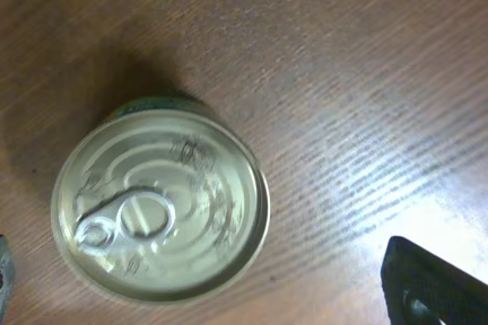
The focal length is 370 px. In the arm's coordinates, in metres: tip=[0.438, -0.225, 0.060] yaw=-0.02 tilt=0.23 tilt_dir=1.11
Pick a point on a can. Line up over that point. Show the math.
Can: at (159, 204)
Spot straight below the gripper: (190, 198)
Offset right in the picture ≈ -0.011 m
Offset up in the picture ≈ -0.002 m
Picture right, in the arm's axes = (cos(yaw), sin(yaw)) = (cos(-0.02), sin(-0.02)) = (1.000, -0.020)
Picture up, in the arm's axes = (-sin(yaw), cos(yaw)) = (0.020, 1.000)
Move = offset right · picture right + offset up · picture up = -0.011 · (1.000, -0.020) + (-0.002) · (0.020, 1.000) = (-0.011, -0.002) m
New position = tip + move = (0.438, -0.225) + (-0.011, -0.002) = (0.427, -0.227) m
Distance to move = √((-0.011)² + (-0.002)²) = 0.011 m
Lined up before the move (within 0.02 m)? 0.011 < 0.02, so yes
